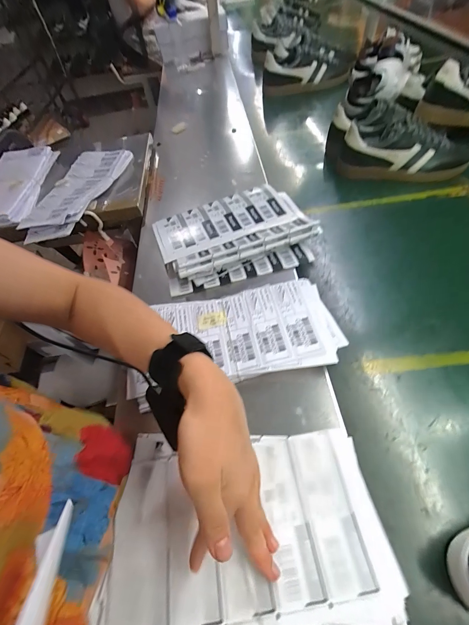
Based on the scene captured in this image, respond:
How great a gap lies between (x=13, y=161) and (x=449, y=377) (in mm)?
939

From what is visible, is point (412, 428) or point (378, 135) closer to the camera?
point (412, 428)

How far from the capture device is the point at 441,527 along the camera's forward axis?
0.289m

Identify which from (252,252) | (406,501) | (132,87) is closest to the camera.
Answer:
(406,501)

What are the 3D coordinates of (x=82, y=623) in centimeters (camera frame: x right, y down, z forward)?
(-10.8, 22.0, 20.7)

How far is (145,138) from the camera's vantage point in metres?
0.710

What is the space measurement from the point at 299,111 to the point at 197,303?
2.811ft

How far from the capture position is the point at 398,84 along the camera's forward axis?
2.325ft

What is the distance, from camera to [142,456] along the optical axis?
320mm

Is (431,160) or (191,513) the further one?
(431,160)

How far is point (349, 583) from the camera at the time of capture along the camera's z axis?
0.242 m

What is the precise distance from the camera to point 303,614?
233 millimetres

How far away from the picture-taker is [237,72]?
4.448ft

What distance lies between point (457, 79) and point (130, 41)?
6.996 feet

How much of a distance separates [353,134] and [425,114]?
20.5 cm

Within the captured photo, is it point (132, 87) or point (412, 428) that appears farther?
point (132, 87)

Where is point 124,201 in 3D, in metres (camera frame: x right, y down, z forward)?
(-0.219, -0.223, 0.583)

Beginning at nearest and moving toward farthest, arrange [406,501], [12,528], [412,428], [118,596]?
[12,528]
[118,596]
[406,501]
[412,428]

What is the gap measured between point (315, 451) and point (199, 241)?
36.4cm

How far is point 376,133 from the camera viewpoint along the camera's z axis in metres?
0.609

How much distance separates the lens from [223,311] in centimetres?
41.1

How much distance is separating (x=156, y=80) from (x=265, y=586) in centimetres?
244.9

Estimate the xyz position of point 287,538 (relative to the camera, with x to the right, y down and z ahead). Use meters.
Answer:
(0.048, 0.206, 0.266)
